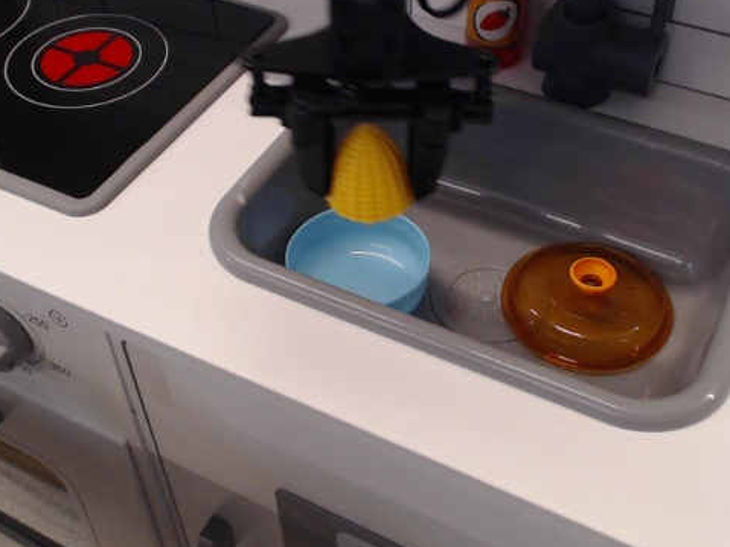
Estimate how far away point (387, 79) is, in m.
0.36
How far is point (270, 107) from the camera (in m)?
0.38
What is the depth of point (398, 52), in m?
0.35
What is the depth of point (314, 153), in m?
0.39
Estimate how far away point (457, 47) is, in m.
0.37
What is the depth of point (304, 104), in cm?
37.3
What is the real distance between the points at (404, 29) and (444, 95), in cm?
3.7
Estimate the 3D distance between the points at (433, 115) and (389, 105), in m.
0.02
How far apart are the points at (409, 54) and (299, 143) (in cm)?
5.8
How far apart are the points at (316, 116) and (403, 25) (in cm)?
5.4
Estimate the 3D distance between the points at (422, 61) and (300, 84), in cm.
5.0
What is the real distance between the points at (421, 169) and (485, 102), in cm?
3.9
